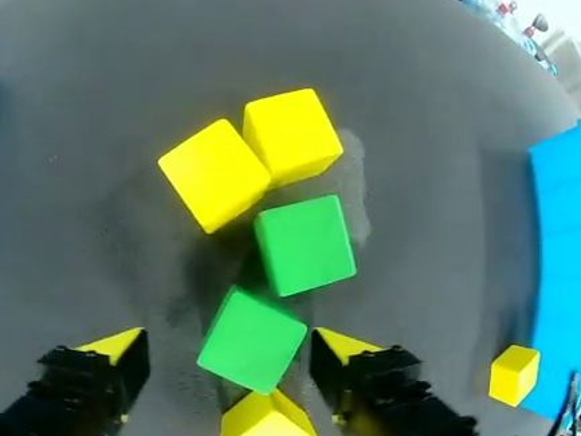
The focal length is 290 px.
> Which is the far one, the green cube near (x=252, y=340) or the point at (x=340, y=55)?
the point at (x=340, y=55)
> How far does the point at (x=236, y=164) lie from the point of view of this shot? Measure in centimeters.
around 9.1 cm
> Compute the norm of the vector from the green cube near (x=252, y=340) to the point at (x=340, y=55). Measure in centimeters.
around 14.8 cm
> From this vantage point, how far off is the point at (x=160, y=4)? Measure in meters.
around 0.127 m
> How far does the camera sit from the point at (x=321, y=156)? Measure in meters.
around 0.099 m
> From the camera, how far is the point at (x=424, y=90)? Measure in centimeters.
around 14.9 cm
